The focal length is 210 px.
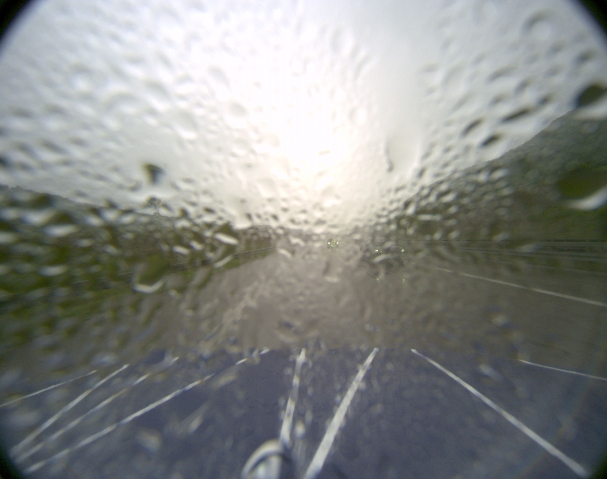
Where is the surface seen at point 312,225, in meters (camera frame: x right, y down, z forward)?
(0.12, -0.25, 3.28)

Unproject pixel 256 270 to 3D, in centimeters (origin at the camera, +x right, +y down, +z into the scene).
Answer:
(-271, 161, 1196)

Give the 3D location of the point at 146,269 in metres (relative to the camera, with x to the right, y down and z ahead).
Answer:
(-8.43, 1.46, 11.39)

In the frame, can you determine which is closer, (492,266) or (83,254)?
(83,254)

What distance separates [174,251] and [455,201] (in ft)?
302

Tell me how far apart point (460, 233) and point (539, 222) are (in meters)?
16.3

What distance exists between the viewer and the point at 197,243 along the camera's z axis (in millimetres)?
19696

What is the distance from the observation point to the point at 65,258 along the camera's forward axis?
874 cm

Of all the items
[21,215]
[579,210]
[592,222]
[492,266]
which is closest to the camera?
[492,266]

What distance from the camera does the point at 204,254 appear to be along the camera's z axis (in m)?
17.8

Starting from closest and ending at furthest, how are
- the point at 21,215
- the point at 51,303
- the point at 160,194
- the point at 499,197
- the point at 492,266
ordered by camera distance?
the point at 51,303 → the point at 492,266 → the point at 160,194 → the point at 21,215 → the point at 499,197

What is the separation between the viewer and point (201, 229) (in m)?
28.8

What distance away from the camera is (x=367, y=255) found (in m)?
14.9

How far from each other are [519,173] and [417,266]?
234 feet

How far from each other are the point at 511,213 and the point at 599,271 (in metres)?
50.5

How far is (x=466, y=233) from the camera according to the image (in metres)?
47.5

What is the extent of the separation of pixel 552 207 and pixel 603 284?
44.8 meters

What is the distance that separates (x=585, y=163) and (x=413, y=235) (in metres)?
40.7

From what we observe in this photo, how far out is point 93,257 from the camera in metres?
9.80

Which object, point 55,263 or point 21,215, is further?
point 21,215

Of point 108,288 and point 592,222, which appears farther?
point 592,222

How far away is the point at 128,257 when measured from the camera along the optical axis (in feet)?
37.5

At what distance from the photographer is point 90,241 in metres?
11.2
